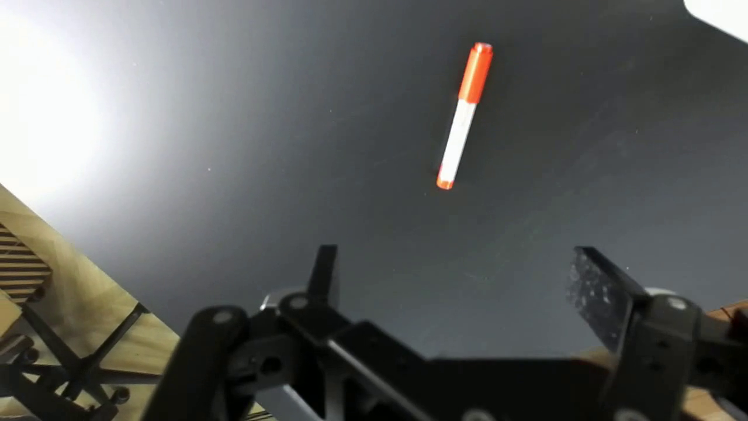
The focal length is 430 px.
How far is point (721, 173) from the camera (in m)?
0.444
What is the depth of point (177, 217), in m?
0.466
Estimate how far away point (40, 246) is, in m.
1.416
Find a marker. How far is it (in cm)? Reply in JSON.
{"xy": [481, 53], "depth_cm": 35.7}
